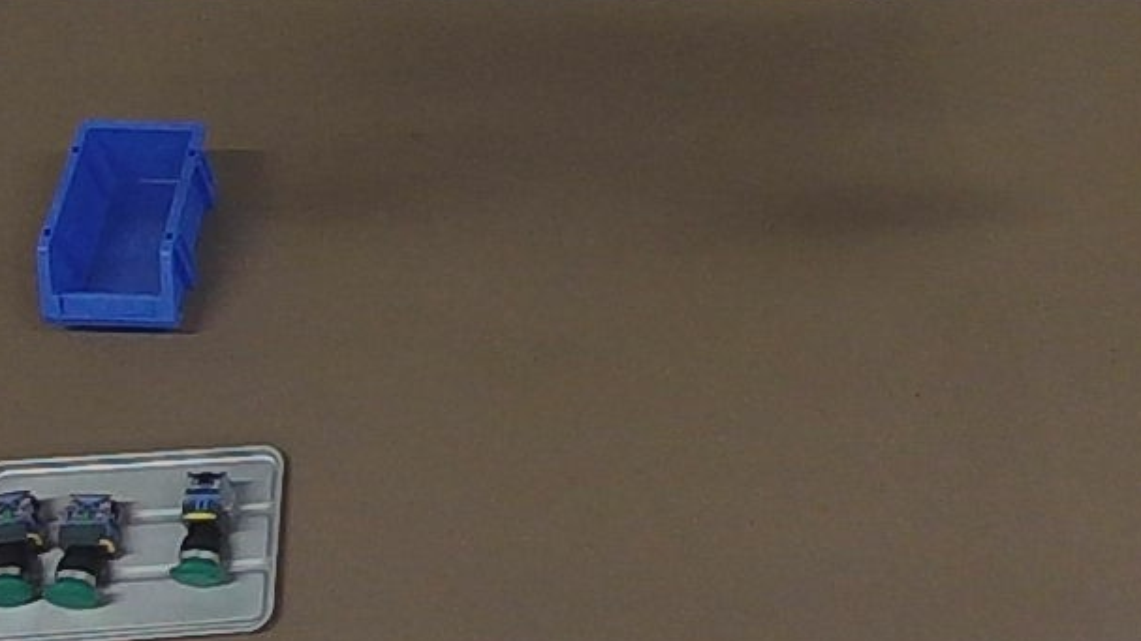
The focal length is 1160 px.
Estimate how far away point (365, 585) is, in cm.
87.2
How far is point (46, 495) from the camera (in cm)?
89.2
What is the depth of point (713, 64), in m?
1.19
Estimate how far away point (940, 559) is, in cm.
89.1
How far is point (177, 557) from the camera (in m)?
0.86
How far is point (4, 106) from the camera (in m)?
1.14
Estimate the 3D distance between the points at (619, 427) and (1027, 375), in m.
0.35
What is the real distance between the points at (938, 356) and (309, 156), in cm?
60.5
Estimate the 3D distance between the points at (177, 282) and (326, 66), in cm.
30.2
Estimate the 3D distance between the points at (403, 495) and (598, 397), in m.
0.18
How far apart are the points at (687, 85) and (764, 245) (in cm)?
20.3
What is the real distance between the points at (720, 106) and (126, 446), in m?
0.63
